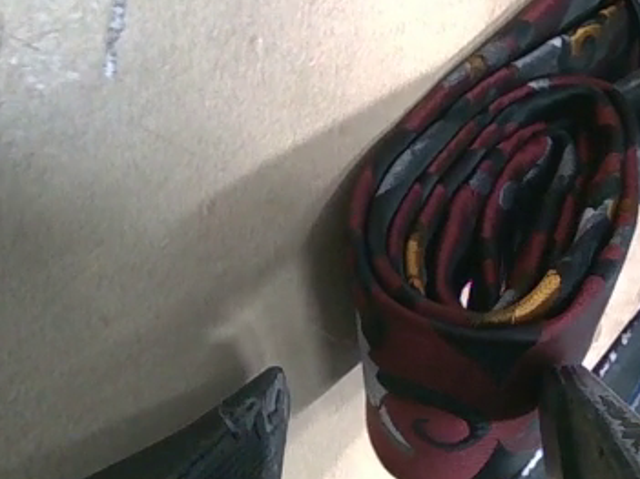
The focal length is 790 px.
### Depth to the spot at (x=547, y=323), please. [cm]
It's about 13.4 cm away.

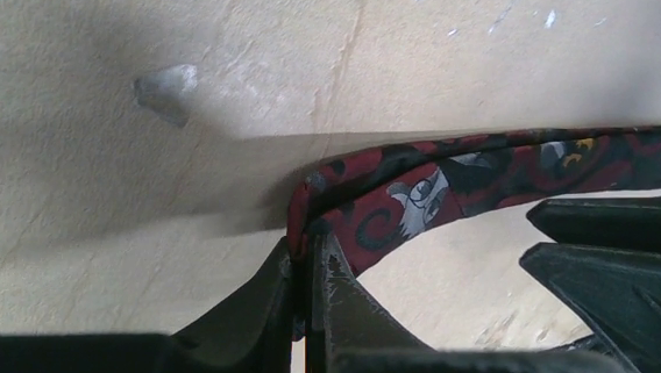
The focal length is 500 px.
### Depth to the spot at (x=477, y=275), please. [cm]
It's about 27.4 cm away.

